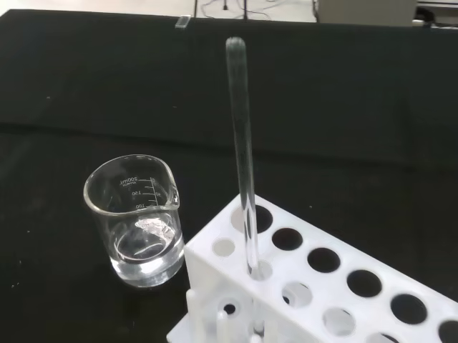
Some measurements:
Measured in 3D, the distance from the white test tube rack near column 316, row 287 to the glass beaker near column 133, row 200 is nineteen centimetres.
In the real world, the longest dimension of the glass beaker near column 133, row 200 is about eleven centimetres.
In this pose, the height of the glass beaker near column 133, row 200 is ten centimetres.
